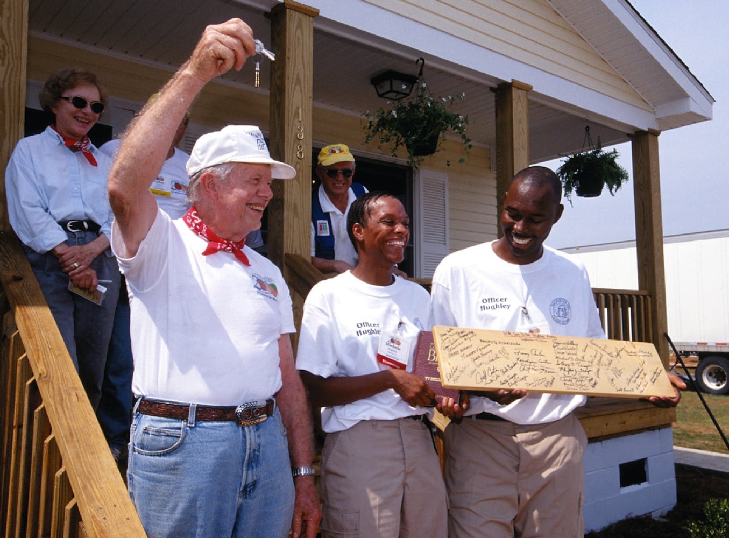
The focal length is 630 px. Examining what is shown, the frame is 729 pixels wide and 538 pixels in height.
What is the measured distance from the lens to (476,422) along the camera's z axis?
8.31ft

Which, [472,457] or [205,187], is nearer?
[205,187]

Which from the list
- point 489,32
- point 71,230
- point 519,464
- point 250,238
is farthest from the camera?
point 489,32

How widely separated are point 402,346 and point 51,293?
1728mm

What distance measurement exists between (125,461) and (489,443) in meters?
1.93

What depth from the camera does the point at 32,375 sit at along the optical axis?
233cm

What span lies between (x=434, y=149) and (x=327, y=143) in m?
1.42

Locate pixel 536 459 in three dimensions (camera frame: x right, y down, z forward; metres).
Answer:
(0.66, 0.73, 2.43)

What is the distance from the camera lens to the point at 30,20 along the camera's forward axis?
5188mm

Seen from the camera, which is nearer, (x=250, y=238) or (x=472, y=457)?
(x=472, y=457)

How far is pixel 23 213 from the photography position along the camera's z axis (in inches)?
116

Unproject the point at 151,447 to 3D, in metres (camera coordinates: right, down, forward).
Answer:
(-0.59, 0.49, 1.75)

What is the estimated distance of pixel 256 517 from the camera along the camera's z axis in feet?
6.11

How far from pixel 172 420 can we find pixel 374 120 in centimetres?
626

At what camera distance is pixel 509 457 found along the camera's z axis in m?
2.46

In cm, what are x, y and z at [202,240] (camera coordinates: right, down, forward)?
(-51, -9, 197)

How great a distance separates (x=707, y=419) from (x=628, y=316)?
287 inches

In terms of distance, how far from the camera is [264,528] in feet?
6.17

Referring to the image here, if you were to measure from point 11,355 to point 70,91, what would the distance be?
54.3 inches

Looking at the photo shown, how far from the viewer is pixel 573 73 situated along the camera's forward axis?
6.95 metres

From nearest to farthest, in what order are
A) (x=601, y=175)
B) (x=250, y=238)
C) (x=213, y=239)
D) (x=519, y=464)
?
(x=213, y=239) → (x=519, y=464) → (x=250, y=238) → (x=601, y=175)

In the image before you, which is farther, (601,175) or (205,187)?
(601,175)

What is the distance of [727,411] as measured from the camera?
13445 mm
